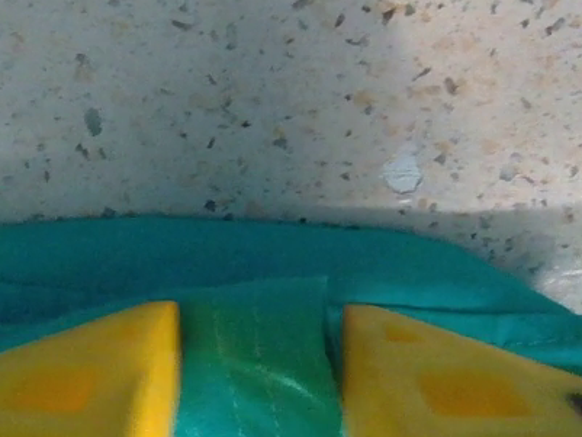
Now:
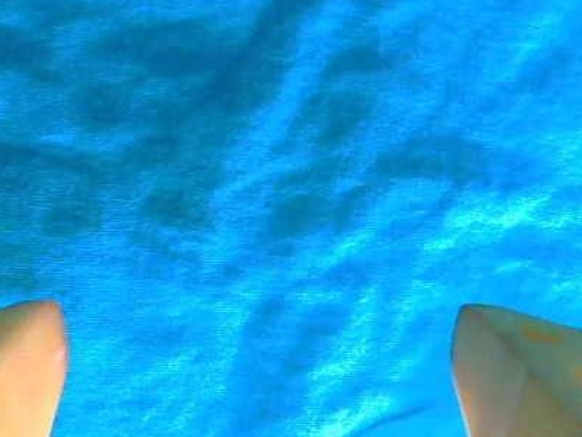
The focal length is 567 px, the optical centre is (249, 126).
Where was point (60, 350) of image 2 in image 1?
moved
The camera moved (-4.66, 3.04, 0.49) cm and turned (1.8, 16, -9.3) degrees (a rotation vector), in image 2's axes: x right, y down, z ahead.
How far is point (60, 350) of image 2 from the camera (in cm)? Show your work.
In image 1: it moved, so can't triangulate
Depth by eye ≈ 9.2 cm
